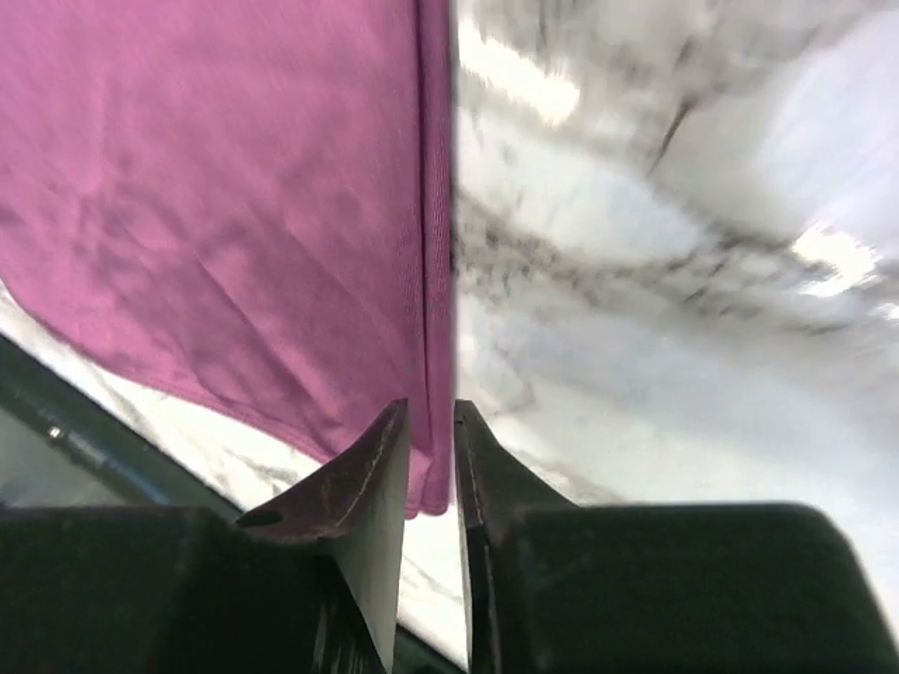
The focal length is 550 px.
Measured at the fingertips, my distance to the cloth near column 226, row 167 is ten centimetres.
